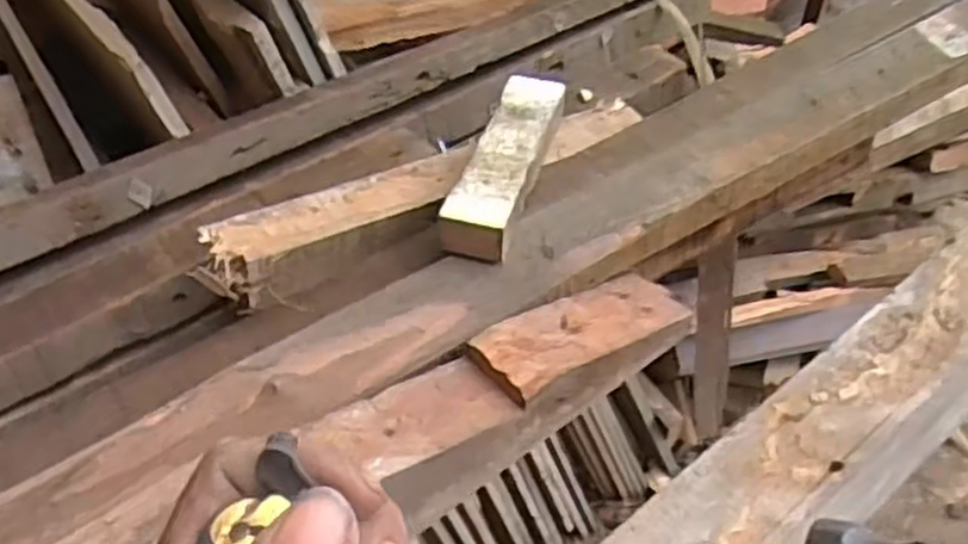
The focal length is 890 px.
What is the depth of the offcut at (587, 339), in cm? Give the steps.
Endpoints: (486, 374), (671, 292)
True size ≈ 14.0 cm
Apparent size = √((671 - 486)² + (374 - 292)²) = 202 px
Depth = focal length · true size / apparent size = 890 · 14.0 / 202 = 61.7 cm
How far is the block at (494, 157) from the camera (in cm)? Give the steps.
Endpoints: (538, 77), (461, 255)
True size ≈ 14.6 cm
Apparent size = √((538 - 461)² + (255 - 77)²) = 194 px
Depth = focal length · true size / apparent size = 890 · 14.6 / 194 = 67.0 cm
